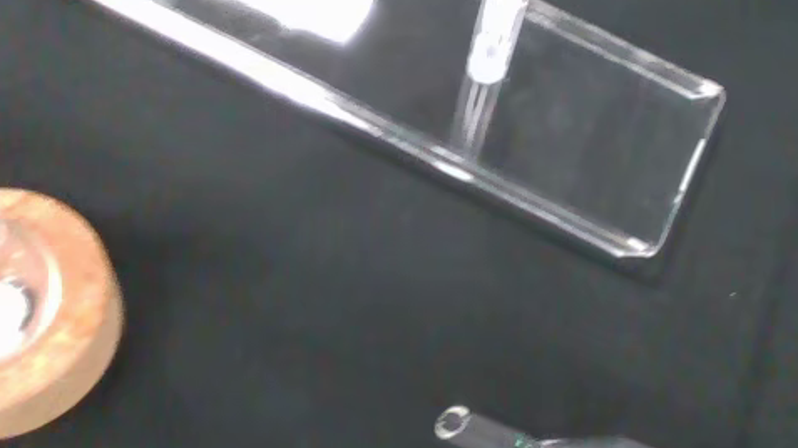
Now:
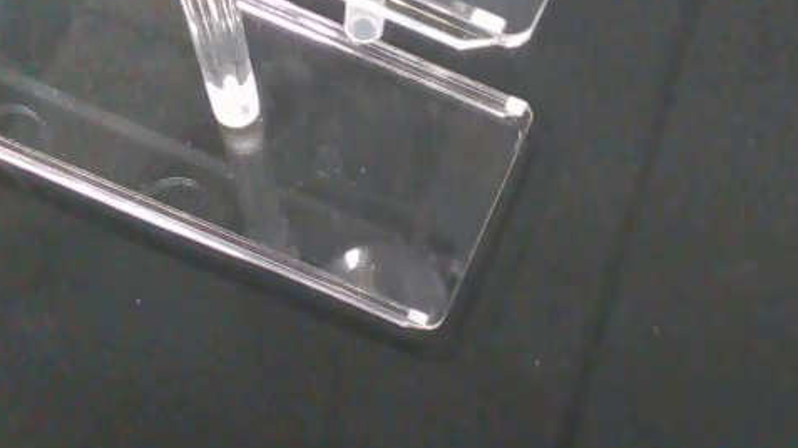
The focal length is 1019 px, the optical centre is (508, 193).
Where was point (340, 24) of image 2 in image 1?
[562, 14]
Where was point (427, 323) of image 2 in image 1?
[644, 250]
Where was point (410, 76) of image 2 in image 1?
[619, 60]
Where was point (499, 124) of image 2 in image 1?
[694, 103]
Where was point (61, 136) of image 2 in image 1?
[340, 78]
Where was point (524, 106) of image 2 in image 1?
[717, 88]
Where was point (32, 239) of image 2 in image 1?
[319, 155]
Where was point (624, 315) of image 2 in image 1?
out of view
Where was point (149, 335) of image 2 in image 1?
[415, 239]
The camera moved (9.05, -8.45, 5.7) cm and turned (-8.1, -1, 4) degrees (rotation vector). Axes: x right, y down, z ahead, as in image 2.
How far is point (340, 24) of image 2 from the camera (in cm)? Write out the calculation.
Same point in image 1: (562, 14)
Lens distortion: small
Without the rotation = (562, 14) rotated by (8.1, 1, -4) degrees = (564, -144)
Parallax in x = 564 - 340 = 224 px
Pixels from centre = 564 - 508 = 56 px
Depth = (focal length × move right - pixels from centre × move ahead) / parallax = (1019 × 9.05 - 56 × 5.7) / 224 = (9221.95 - 319.2) / 224 = 8902.75 / 224 = 39.7 cm
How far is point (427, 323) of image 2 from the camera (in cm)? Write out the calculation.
Same point in image 1: (644, 250)
Lens distortion: small
Without the rotation = (644, 250) rotated by (8.1, 1, -4) degrees = (661, 95)
Parallax in x = 661 - 427 = 234 px
Pixels from centre = 661 - 508 = 153 px
Depth = (focal length × move right - pixels from centre × move ahead) / parallax = (1019 × 9.05 - 153 × 5.7) / 234 = (9221.95 - 872.1) / 234 = 8349.85 / 234 = 35.7 cm
